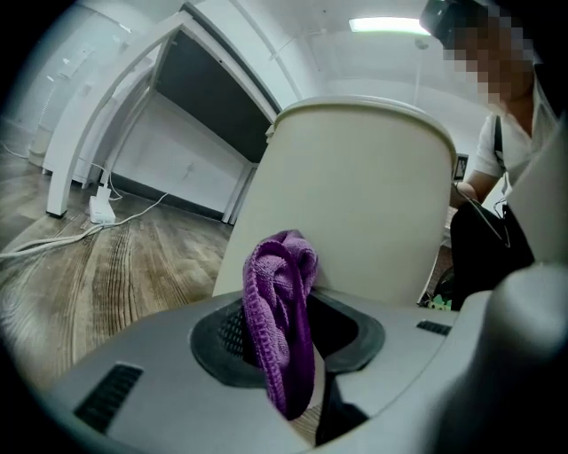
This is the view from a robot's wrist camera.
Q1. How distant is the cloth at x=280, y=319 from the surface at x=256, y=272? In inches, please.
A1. 1.5in.

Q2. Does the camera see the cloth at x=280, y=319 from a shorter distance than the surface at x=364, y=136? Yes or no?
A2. Yes.

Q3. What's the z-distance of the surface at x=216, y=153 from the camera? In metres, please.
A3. 1.094m.

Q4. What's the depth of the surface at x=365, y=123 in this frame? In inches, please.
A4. 4.3in.

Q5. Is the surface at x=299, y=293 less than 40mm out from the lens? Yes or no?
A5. No.

